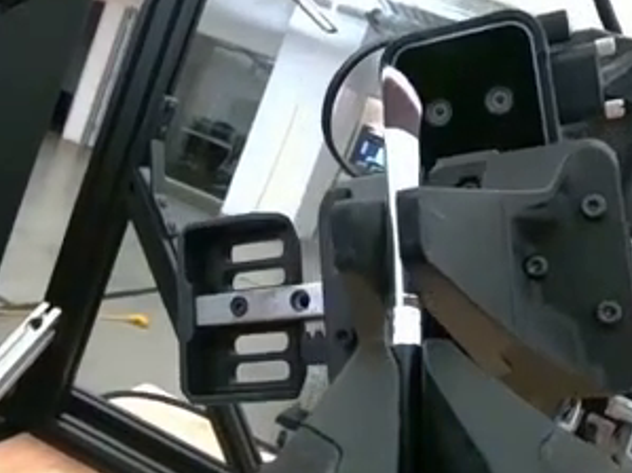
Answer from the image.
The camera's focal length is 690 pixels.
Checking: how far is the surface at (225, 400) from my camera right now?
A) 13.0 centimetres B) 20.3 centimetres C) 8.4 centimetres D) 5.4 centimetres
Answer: B
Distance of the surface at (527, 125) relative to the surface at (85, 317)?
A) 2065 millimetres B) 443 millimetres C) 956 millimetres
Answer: B
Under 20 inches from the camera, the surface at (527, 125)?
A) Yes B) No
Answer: A
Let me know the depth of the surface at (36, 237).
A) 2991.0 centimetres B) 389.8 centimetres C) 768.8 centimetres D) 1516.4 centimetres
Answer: B
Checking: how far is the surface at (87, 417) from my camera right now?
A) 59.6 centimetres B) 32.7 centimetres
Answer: A
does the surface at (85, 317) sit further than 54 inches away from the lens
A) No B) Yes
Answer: A
